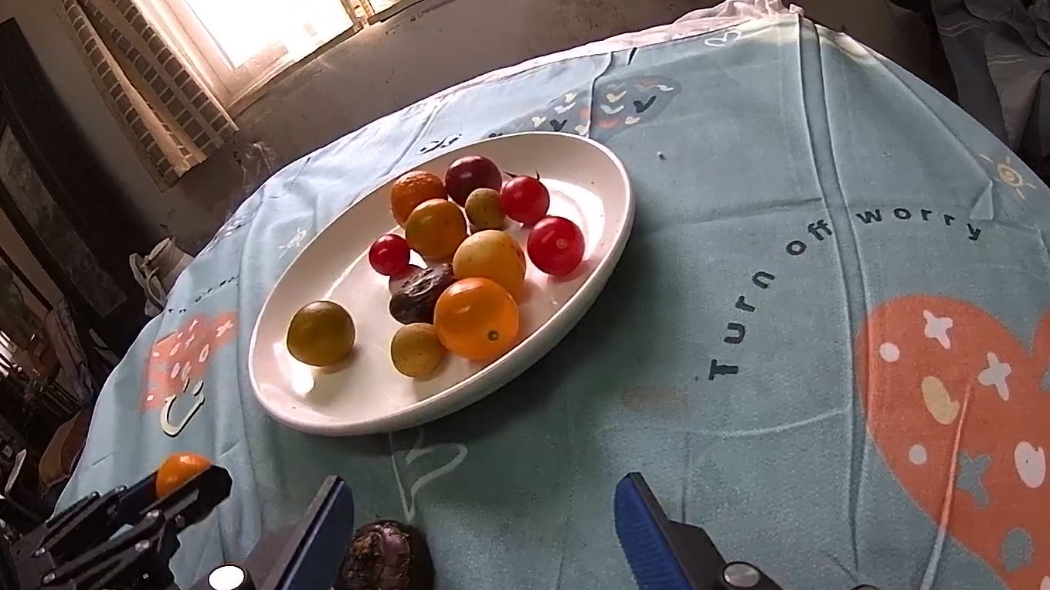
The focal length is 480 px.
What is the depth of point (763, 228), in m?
0.191
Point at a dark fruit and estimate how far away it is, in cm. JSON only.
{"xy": [384, 584], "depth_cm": 15.9}
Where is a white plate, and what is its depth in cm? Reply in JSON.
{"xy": [358, 395], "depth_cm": 25.1}
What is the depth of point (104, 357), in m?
1.552
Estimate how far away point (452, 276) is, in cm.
24.8
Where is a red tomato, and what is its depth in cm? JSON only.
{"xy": [555, 242], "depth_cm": 22.5}
